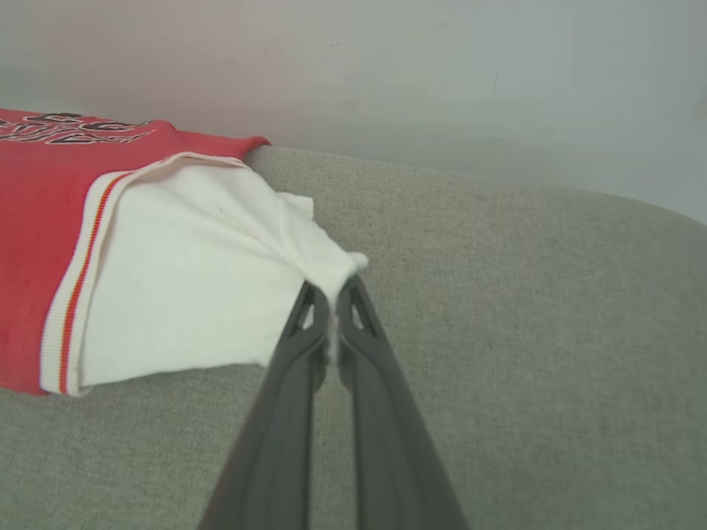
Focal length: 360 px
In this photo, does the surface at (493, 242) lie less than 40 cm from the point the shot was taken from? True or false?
True.
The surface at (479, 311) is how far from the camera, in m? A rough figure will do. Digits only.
0.21
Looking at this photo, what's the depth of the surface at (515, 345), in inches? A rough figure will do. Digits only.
8
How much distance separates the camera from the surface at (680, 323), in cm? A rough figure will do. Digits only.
23
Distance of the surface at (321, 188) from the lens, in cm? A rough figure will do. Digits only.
24
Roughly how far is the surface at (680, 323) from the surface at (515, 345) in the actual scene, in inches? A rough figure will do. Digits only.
5
